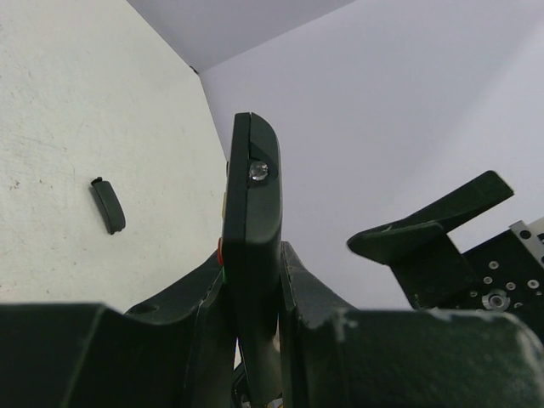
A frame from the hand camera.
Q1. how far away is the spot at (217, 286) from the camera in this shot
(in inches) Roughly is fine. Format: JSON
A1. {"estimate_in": 4}

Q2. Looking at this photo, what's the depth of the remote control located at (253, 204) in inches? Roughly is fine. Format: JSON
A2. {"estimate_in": 3}

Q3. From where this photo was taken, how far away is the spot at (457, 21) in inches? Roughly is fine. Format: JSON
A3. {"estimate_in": 32}

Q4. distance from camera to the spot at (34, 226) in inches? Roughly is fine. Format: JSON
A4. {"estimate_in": 11}

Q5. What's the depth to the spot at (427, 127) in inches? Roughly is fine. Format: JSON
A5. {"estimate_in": 32}

